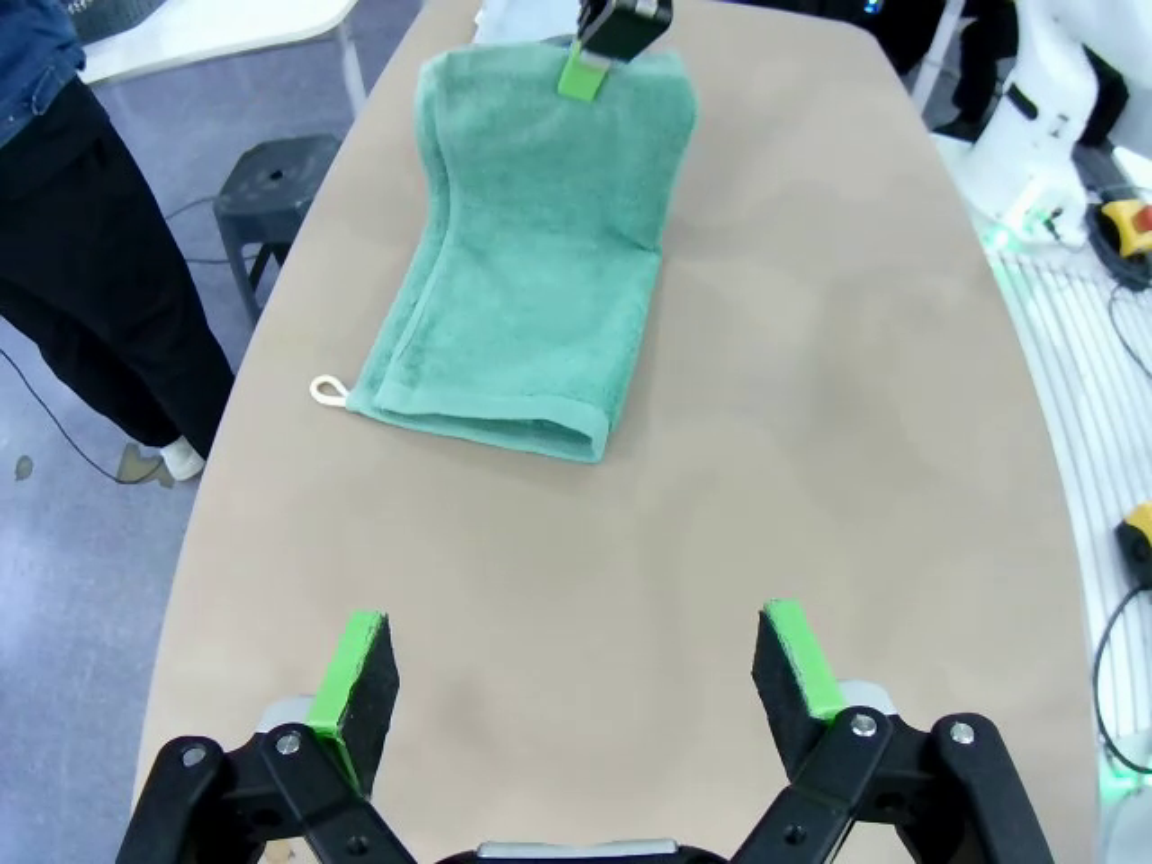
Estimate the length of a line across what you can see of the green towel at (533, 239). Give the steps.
Real span ≈ 17.0 cm
Edge pixels: (429, 216), (657, 267)
Span in the image = √((657 − 429)² + (267 − 216)²) = 234 px
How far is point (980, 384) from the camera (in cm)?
42.5
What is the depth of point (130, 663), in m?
1.144
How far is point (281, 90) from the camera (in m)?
2.159
